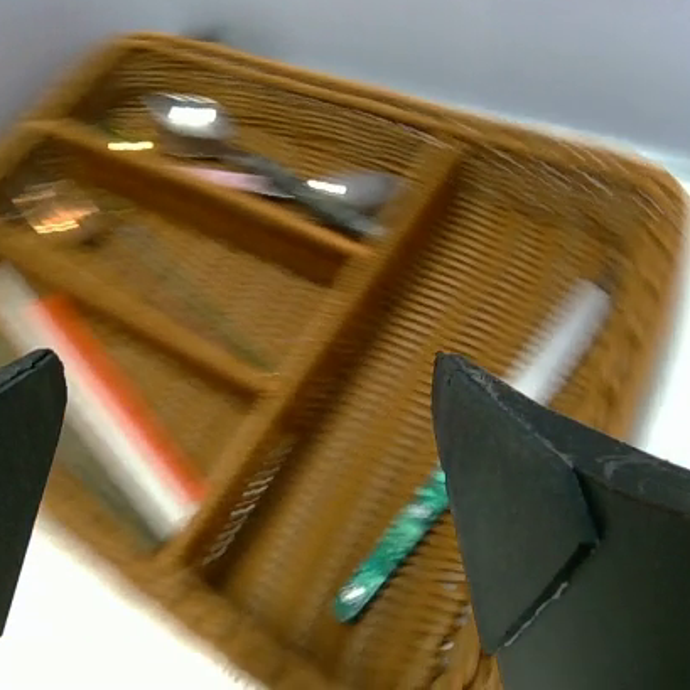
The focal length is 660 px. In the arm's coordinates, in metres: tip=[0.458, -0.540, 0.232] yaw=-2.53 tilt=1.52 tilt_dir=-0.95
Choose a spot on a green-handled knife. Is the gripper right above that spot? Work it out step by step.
Green-handled knife: at (392, 547)
Where the gripper would land: (336, 574)
Offset right in the picture ≈ 0.027 m
Offset up in the picture ≈ 0.008 m
Picture right, in the arm's axes = (cos(yaw), sin(yaw)) = (cos(-2.53), sin(-2.53)) = (-0.819, -0.574)
Picture up, in the arm's axes = (-sin(yaw), cos(yaw)) = (0.574, -0.819)
Move = offset right * picture right + offset up * picture up = 0.027 * (-0.819, -0.574) + 0.008 * (0.574, -0.819) = (-0.018, -0.022) m
New position = tip + move = (0.458, -0.540) + (-0.018, -0.022) = (0.440, -0.562) m
Distance to move = sqrt((-0.018)^2 + (-0.022)^2) = 0.028 m
Lined up (within 0.02 m)? 0.028 >= 0.02, so no
